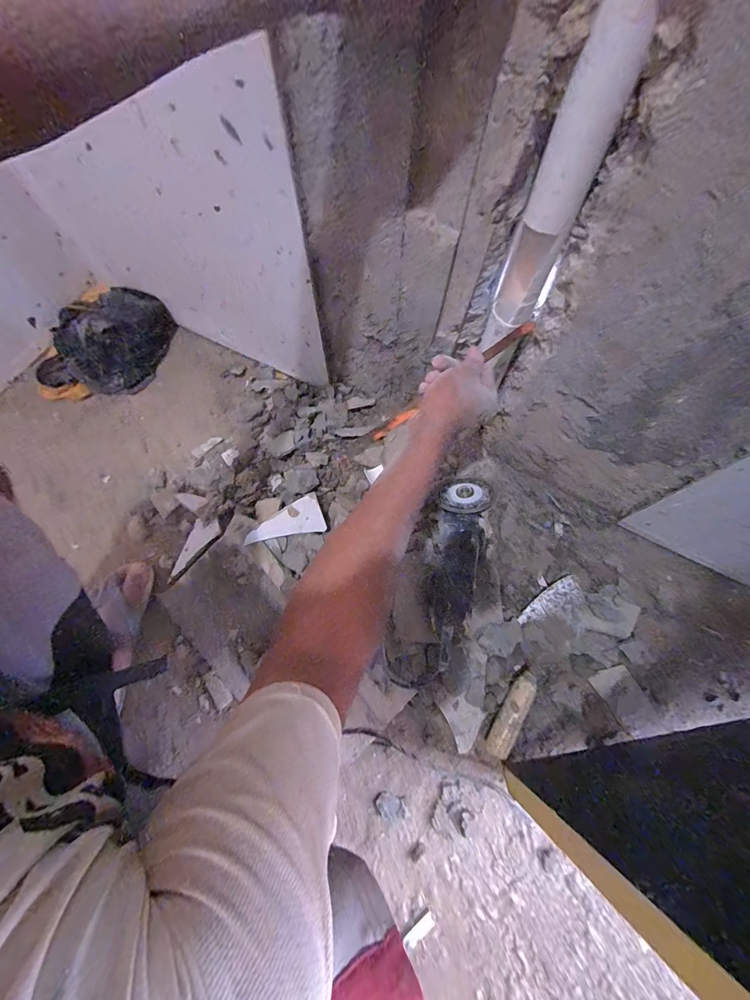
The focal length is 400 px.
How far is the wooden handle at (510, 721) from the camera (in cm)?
59.6
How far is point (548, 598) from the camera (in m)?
0.65
